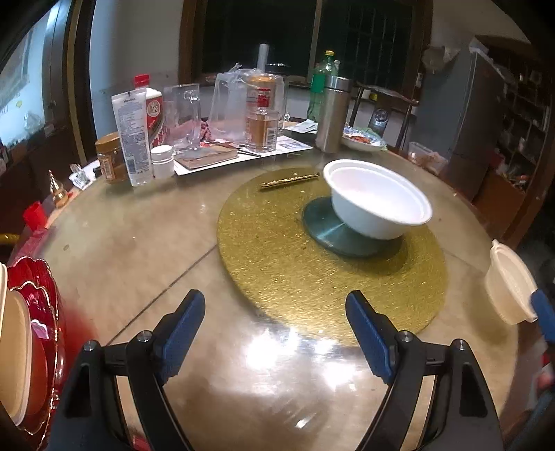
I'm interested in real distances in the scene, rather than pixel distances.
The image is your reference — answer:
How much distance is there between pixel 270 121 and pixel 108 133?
5.289 ft

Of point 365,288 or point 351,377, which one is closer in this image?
point 351,377

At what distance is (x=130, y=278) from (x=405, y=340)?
251 mm

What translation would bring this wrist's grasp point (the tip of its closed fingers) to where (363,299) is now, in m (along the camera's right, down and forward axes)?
(0.047, -0.001, -0.028)

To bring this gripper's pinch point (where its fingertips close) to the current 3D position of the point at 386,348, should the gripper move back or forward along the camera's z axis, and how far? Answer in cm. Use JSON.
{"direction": "back", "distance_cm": 6.4}

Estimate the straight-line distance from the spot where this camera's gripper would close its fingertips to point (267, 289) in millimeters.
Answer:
60

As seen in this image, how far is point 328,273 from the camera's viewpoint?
20.9 cm

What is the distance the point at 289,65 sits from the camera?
1.146 metres

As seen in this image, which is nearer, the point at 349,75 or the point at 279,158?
the point at 279,158

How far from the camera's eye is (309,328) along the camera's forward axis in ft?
0.537

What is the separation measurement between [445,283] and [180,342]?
0.291 m

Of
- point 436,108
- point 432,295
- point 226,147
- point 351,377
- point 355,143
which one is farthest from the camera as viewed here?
point 436,108

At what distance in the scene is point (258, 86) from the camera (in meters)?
0.346

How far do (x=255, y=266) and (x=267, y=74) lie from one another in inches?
15.26

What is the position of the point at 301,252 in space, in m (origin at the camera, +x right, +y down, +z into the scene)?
(0.028, 0.019, 0.226)

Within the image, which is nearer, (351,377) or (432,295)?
(351,377)

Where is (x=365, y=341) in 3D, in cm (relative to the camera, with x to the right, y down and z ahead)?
(4.2, 5.0, 8.4)

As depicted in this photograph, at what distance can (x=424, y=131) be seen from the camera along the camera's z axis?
1163 millimetres

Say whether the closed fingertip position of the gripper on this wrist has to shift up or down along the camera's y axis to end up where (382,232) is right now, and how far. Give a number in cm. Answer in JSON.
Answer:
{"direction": "up", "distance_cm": 3.8}

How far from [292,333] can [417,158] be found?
77.6 centimetres

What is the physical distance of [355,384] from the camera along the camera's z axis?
14.2 cm

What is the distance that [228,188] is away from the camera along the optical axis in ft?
1.128

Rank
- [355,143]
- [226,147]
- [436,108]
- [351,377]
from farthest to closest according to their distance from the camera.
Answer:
[436,108], [355,143], [226,147], [351,377]

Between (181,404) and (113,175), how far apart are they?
346 mm

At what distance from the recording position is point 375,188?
288 mm

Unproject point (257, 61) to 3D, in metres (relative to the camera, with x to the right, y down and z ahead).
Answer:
(-0.126, -1.201, 1.121)

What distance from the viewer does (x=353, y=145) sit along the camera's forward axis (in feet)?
1.653
